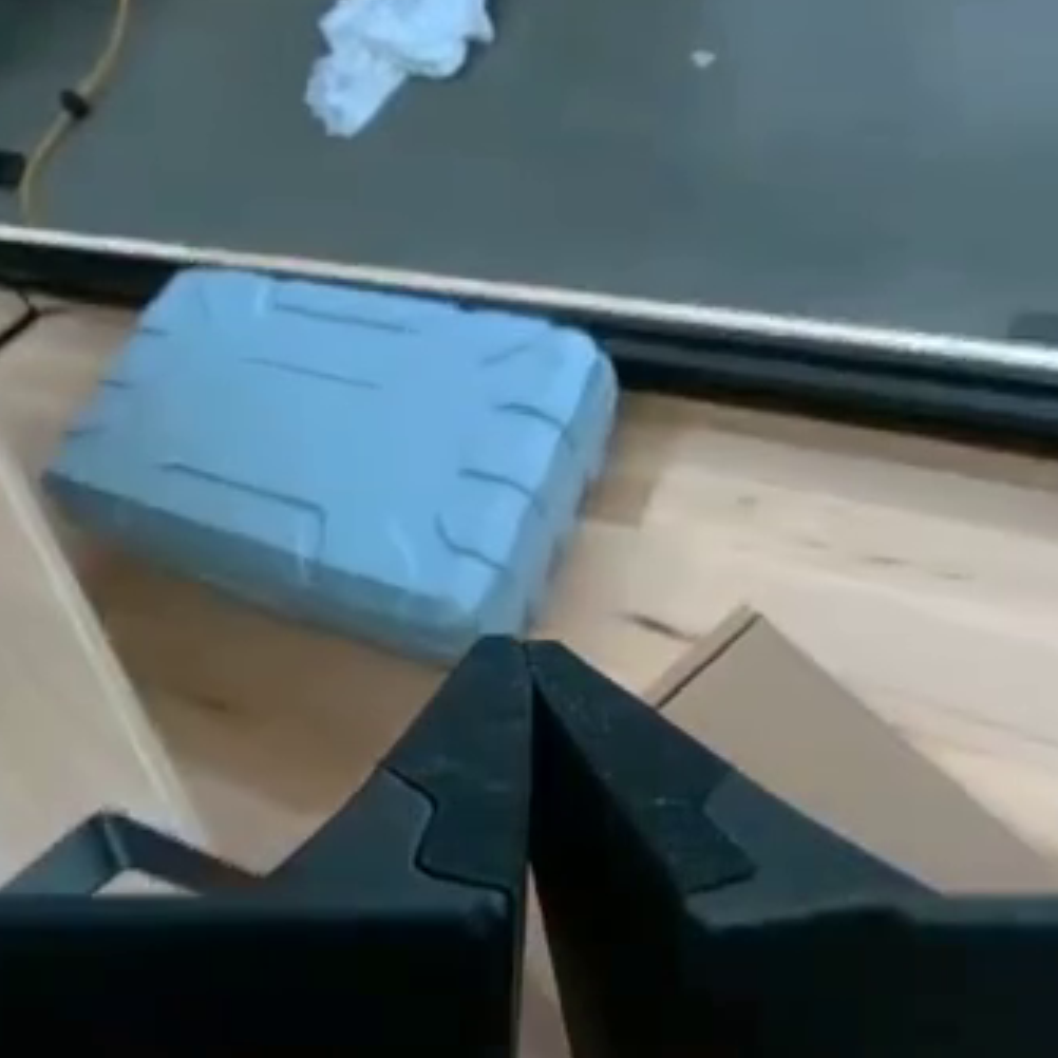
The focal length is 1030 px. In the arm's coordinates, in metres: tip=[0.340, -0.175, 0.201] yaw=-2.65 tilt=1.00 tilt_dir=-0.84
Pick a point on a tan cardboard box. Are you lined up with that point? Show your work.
Tan cardboard box: pixel (742, 692)
Going straight down, the gripper lands at: (741, 990)
Error right in the picture ≈ 0.016 m
Error up in the picture ≈ 0.062 m
Picture right, in the arm's axes = (cos(yaw), sin(yaw)) = (cos(-2.65), sin(-2.65)) = (-0.882, -0.472)
Picture up, in the arm's axes = (-sin(yaw), cos(yaw)) = (0.472, -0.882)
Move = error right × picture right + error up × picture up = 0.016 × (-0.882, -0.472) + 0.062 × (0.472, -0.882) = (0.015, -0.062) m
New position = tip + move = (0.340, -0.175) + (0.015, -0.062) = (0.355, -0.237) m
Length of the move = √(0.015² + (-0.062)²) = 0.064 m
Lined up (within 0.02 m)? 0.064 ≥ 0.02, so no
